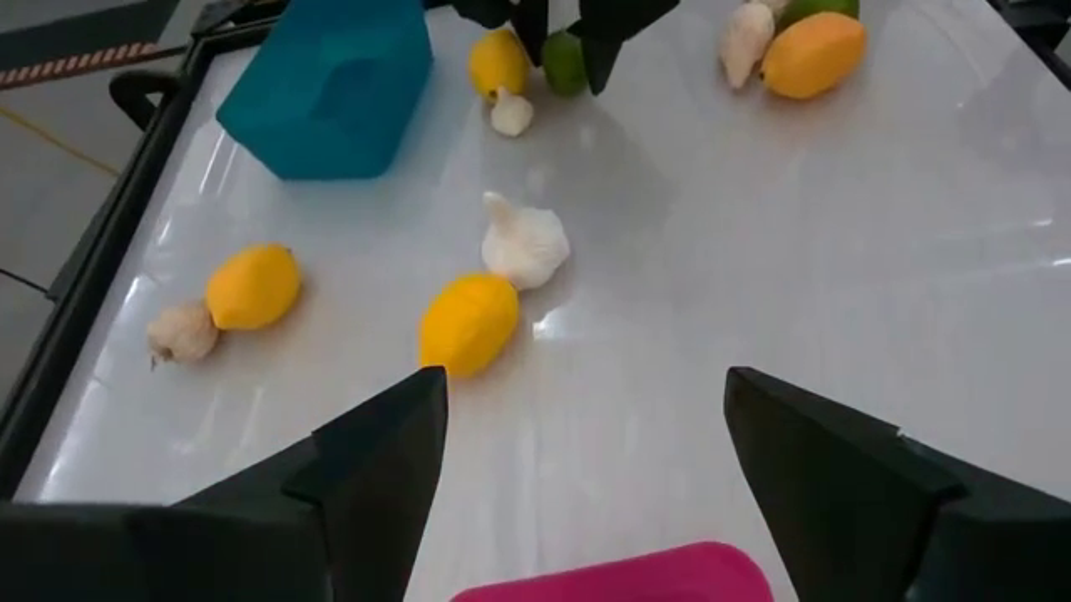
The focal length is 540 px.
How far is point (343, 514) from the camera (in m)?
0.06
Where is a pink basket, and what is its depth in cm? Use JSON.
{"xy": [705, 571], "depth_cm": 21.0}
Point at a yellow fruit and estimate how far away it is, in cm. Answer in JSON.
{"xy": [255, 285], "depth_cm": 34.9}
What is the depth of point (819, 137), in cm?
38.0
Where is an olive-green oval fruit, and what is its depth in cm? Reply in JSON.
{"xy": [563, 52], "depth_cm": 43.3}
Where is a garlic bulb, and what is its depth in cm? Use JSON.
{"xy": [526, 243], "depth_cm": 33.3}
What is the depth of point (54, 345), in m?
0.39
